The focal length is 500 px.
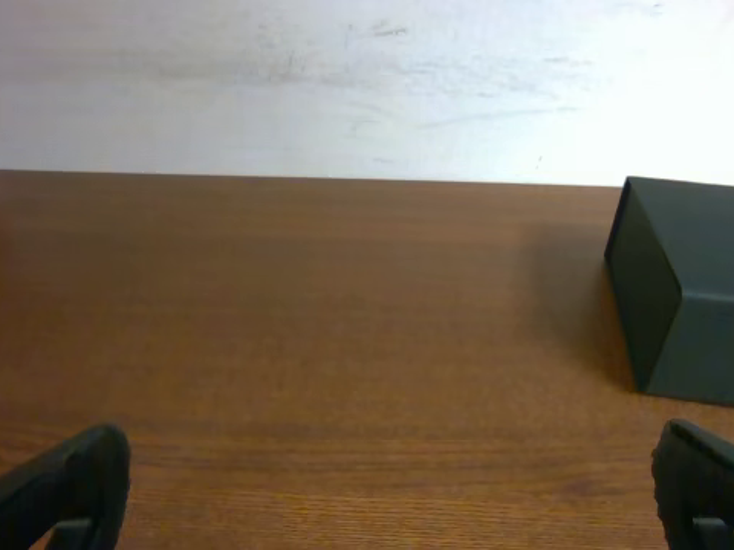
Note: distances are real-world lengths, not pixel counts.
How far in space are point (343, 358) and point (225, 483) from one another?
0.372ft

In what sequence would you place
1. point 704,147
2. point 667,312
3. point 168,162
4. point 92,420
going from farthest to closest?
point 168,162 → point 704,147 → point 92,420 → point 667,312

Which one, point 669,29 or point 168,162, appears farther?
point 168,162

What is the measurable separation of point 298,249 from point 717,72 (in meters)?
0.494

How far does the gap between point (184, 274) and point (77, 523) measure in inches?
15.47

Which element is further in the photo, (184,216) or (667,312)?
(184,216)

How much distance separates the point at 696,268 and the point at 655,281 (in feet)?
0.097

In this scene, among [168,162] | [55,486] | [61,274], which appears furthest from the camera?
[168,162]

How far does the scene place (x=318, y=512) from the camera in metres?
0.260

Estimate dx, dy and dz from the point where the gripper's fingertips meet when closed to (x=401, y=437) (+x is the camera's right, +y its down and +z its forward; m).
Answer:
(0.014, 0.063, 0.201)

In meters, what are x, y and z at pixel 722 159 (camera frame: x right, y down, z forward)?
(0.431, -0.140, 0.565)

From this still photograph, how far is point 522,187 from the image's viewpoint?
1.946ft

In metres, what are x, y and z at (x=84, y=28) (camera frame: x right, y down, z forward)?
(-0.311, -0.274, 0.572)

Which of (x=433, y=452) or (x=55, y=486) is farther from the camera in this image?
(x=433, y=452)

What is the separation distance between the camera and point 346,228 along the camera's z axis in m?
0.517

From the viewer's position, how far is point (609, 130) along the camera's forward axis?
0.562 meters

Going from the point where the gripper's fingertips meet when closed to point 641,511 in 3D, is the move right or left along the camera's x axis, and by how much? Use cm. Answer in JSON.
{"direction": "right", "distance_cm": 13.8}

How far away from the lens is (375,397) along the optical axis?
12.74 inches

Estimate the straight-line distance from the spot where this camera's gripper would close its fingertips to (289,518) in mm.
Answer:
193

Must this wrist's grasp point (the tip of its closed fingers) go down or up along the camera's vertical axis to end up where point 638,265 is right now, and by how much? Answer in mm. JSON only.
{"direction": "up", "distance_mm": 41}

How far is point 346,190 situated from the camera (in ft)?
1.966

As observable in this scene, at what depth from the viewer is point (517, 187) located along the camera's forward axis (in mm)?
593

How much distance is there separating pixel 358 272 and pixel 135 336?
0.183 meters

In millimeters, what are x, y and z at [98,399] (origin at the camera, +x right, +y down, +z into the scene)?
(-173, 81, 334)

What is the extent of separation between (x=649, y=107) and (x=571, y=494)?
0.472m

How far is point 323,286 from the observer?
1.418ft

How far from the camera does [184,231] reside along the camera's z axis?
0.525 meters
